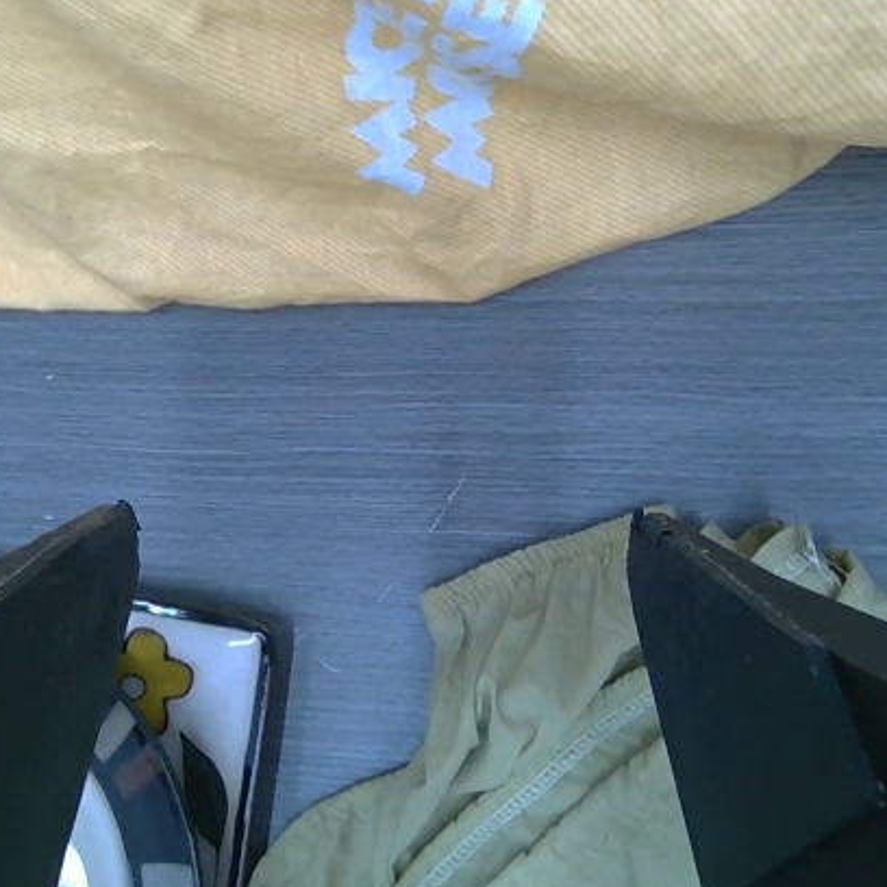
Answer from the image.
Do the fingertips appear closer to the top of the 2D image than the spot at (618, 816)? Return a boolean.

True

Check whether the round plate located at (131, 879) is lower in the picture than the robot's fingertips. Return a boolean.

True

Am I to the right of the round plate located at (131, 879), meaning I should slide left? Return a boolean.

True

